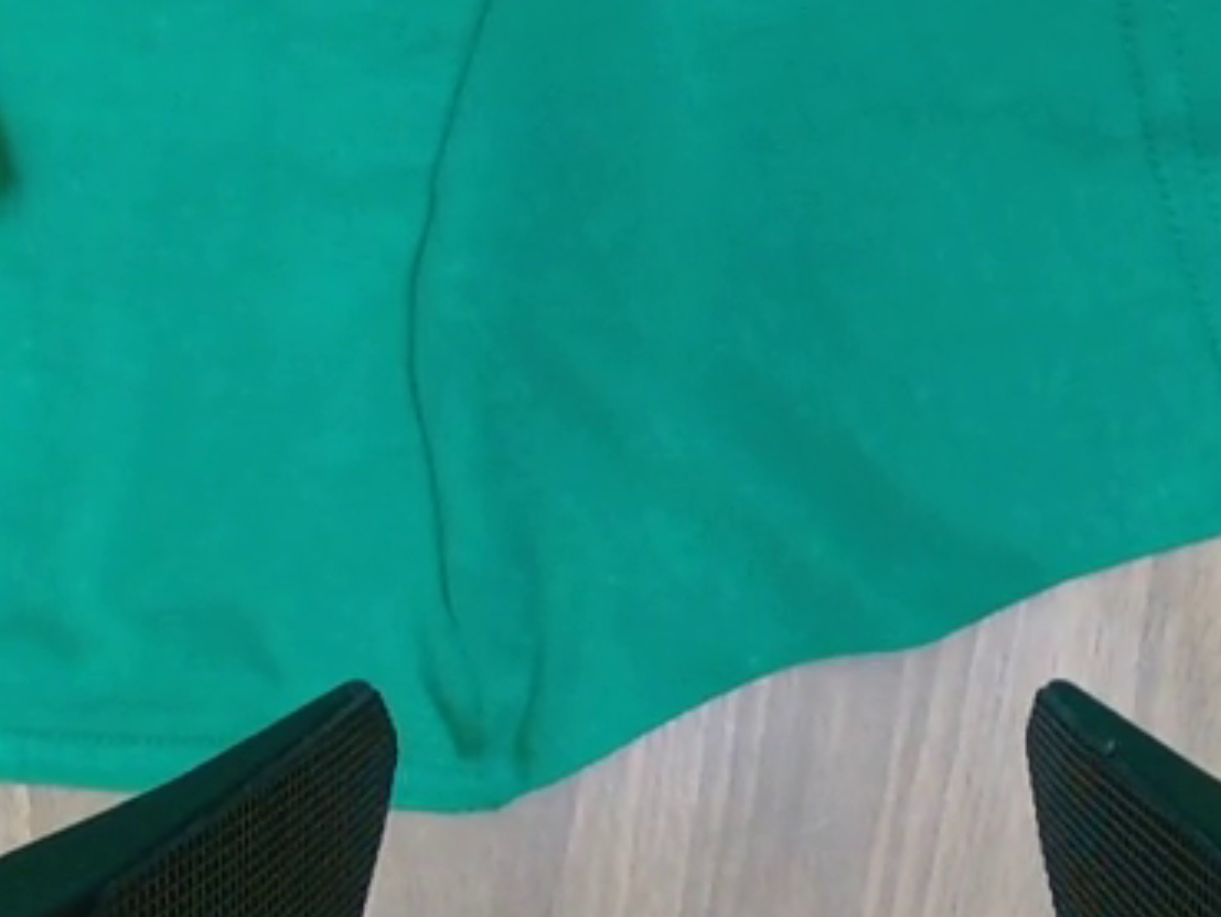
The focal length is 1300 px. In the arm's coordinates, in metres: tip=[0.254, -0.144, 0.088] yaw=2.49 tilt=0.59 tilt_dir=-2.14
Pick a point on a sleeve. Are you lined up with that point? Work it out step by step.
Sleeve: at (914, 240)
Going straight down, the gripper lands at: (747, 510)
Error right in the image ~ 0.027 m
Error up in the image ~ 0.046 m
Image right, in the arm's axes = (cos(yaw), sin(yaw)) = (cos(2.49), sin(2.49)) = (-0.795, 0.606)
Image up, in the arm's axes = (-sin(yaw), cos(yaw)) = (-0.606, -0.795)
Move = error right * image right + error up * image up = 0.027 * (-0.795, 0.606) + 0.046 * (-0.606, -0.795) = (-0.049, -0.020) m
Target = tip + move = (0.254, -0.144) + (-0.049, -0.020) = (0.205, -0.164) m
Distance to move = sqrt((-0.049)**2 + (-0.020)**2) = 0.053 m
Lined up (within 0.02 m)? 0.053 >= 0.02, so no
